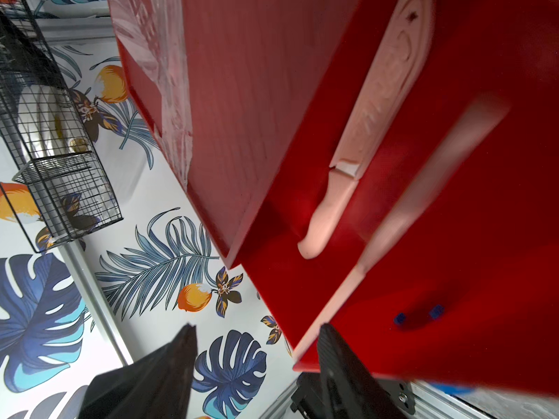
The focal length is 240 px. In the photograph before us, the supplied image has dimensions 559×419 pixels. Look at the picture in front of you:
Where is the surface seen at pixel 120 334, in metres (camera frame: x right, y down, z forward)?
(-0.338, 0.246, 0.469)

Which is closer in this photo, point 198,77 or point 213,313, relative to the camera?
point 198,77

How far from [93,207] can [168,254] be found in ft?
0.611

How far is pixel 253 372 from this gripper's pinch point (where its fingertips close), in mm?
708

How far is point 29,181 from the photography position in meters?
0.376

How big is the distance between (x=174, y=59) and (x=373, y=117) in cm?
11.1

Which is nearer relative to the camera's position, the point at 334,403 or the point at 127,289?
the point at 334,403

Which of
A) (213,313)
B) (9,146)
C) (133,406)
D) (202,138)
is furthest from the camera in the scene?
(213,313)

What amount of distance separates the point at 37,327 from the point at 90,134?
373 mm

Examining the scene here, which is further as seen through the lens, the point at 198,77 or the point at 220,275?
the point at 220,275

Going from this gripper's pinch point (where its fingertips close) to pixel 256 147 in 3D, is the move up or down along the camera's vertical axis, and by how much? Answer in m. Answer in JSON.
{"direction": "up", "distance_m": 0.072}

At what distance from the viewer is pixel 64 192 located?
16.58 inches

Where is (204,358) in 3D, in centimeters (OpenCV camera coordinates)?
(-19.8, 36.1, 60.2)

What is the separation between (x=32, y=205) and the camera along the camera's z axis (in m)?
0.408

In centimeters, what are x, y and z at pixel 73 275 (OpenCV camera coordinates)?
(-40.0, 11.9, 42.1)

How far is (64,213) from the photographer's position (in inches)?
16.42

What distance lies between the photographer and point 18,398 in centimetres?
39.4

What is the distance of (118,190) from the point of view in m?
0.496

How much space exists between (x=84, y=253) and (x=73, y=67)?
1.206 feet

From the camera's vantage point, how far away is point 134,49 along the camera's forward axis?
0.559ft

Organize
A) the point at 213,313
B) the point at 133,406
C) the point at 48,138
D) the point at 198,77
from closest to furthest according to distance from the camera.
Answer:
1. the point at 133,406
2. the point at 198,77
3. the point at 48,138
4. the point at 213,313

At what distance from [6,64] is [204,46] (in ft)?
1.515

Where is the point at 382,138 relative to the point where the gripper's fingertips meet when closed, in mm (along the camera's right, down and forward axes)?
(61, -83, 30)

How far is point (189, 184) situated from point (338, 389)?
16.6cm

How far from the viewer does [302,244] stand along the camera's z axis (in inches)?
7.80

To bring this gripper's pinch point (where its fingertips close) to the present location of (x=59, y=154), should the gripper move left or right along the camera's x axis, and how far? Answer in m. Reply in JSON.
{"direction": "left", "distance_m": 0.335}

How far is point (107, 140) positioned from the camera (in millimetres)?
487
